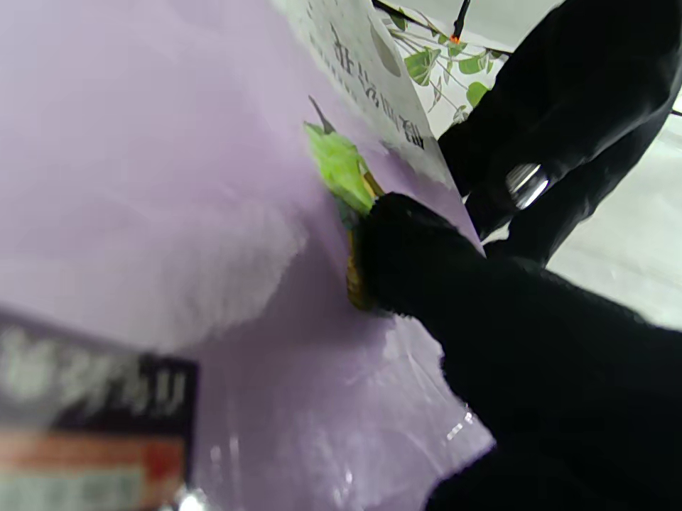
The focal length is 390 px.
- Say which is nearer to the lens: the spot at 607,277 or the spot at 526,70.
- the spot at 526,70
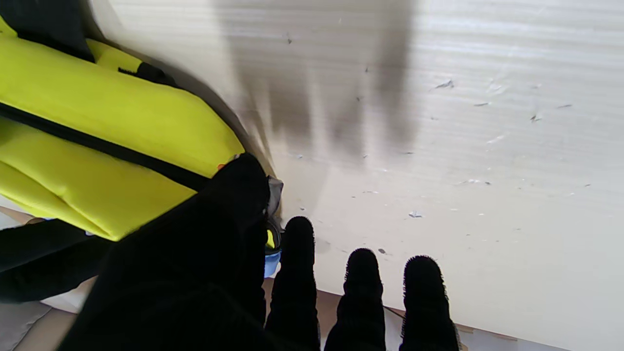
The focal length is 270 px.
- Say which is nearer to the lens: the spot at 367,191 or the spot at 133,215.
- the spot at 133,215
